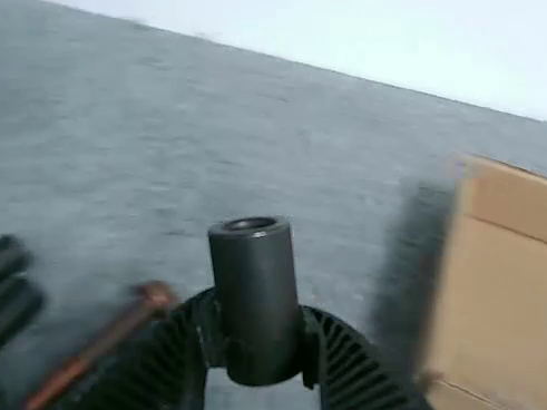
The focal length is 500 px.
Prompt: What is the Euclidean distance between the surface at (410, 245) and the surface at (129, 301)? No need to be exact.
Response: 16 centimeters.

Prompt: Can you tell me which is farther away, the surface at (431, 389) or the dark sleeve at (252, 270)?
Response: The surface at (431, 389).

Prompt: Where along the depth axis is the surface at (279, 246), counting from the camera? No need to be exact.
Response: 11 centimeters.

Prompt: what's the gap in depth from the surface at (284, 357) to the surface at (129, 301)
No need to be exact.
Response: 13 centimeters.

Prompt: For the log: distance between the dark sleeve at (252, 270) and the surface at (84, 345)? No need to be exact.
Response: 14 centimeters.

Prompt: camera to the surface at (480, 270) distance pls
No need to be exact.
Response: 28 centimeters.

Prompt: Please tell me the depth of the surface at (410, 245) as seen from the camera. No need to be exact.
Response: 29 centimeters.

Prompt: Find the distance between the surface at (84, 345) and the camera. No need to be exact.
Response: 22 centimeters.

